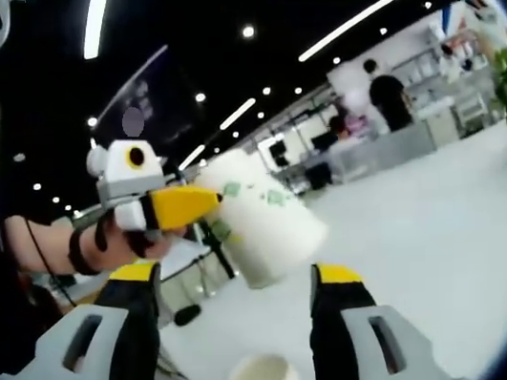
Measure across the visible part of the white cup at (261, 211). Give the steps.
True size ≈ 5.7 cm
Endpoints: (219, 239), (291, 192)
Size in pixels = √((291 − 219)² + (239 − 192)²) = 86 px
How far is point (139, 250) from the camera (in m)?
0.22
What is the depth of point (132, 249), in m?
0.23
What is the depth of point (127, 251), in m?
0.23
